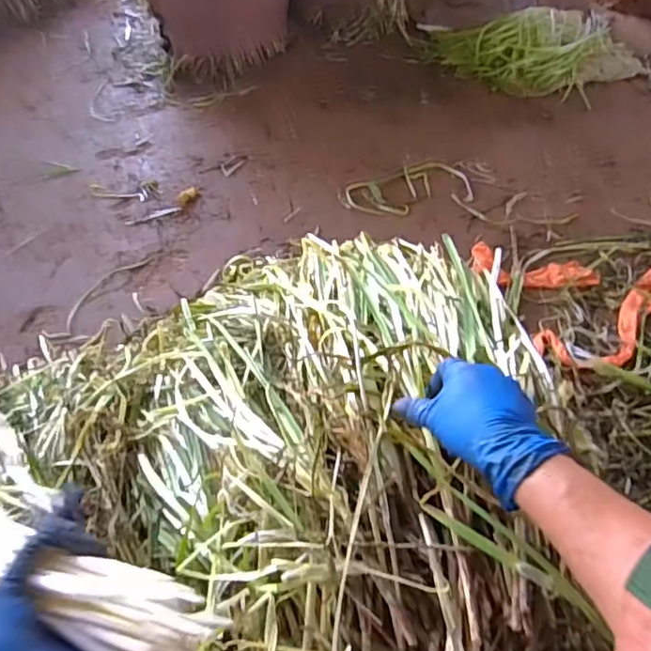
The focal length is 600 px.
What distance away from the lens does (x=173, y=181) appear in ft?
4.711

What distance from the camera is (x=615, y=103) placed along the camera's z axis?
1673 millimetres

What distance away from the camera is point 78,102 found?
1.681 meters

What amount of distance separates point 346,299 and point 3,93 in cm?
152.7

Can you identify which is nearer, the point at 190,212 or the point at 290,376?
the point at 290,376

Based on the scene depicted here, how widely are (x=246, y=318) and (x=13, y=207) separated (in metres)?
0.934

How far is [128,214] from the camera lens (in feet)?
4.429

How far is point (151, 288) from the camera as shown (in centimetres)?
119.8

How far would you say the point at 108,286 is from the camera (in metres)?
1.204

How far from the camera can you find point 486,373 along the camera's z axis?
0.438 meters

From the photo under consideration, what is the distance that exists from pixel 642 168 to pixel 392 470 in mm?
1321

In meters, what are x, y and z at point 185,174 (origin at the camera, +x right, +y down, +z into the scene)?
(-0.333, -0.365, 1.454)

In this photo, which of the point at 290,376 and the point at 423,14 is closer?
the point at 290,376

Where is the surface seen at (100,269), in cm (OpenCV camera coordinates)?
(-45.3, -11.5, 123.8)

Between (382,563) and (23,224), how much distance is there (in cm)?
118.3

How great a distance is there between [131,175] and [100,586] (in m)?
1.277

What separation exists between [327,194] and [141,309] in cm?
50.2

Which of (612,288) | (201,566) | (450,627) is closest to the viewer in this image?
(450,627)

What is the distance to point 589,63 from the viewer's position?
181.9cm

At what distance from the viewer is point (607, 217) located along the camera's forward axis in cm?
133.7

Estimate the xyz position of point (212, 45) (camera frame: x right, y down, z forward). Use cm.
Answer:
(-31.8, -80.3, 172.0)

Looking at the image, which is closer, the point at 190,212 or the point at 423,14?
the point at 190,212

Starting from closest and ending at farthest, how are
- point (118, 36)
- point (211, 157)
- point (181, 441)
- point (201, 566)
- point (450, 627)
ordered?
1. point (450, 627)
2. point (201, 566)
3. point (181, 441)
4. point (211, 157)
5. point (118, 36)
